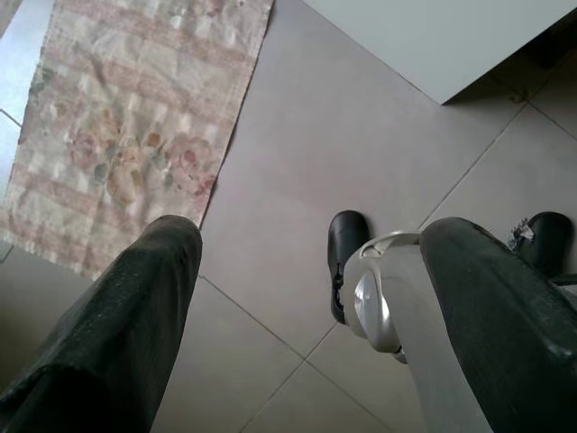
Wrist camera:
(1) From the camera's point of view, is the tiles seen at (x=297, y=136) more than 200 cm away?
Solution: No
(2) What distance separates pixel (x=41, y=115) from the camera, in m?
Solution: I'd say 0.669 m.
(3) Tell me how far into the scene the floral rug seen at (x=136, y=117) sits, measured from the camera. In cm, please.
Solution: Looks like 64.9 cm.
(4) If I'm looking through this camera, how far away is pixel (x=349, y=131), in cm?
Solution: The depth is 61.8 cm.
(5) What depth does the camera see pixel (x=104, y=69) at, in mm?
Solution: The camera is 647 mm from pixel (x=104, y=69).
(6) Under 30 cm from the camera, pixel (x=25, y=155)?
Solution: No
